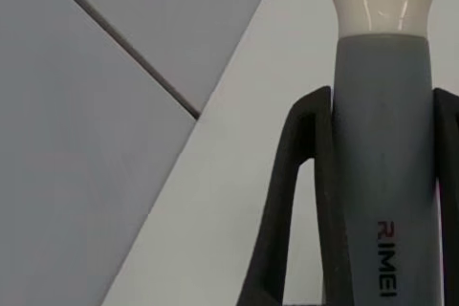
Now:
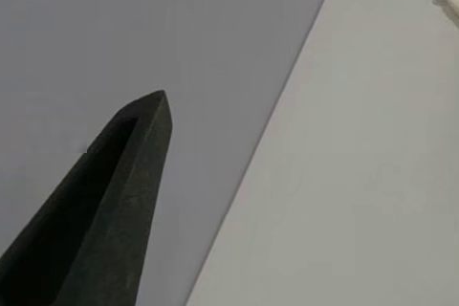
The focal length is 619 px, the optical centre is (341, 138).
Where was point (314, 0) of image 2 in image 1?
[161, 162]
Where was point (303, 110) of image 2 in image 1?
out of view
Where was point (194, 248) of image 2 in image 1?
out of view
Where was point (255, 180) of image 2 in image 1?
out of view
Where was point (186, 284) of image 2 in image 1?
out of view
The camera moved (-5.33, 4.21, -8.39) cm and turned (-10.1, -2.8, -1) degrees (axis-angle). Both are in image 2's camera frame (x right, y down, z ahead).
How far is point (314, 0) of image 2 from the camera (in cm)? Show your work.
Same point in image 1: (161, 162)
Lens distortion: small
With the camera's turn undone = (161, 162) rotated by (10.1, 2.8, 1) degrees = (193, 50)
Parallax in x = 193 - 314 = -121 px
Pixels from centre = 193 - 341 = -148 px
Depth = (focal length * move right - pixels from centre * move ahead) / parallax = (619 * (-5.33) - (-148) * (-8.39)) / (-121) = (-3299.27 - 1241.72) / (-121) = -4540.99 / (-121) = 37.5 cm
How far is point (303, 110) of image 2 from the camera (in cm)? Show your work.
Same point in image 1: out of view, so can't triangulate
Depth by eye ~ 35.5 cm
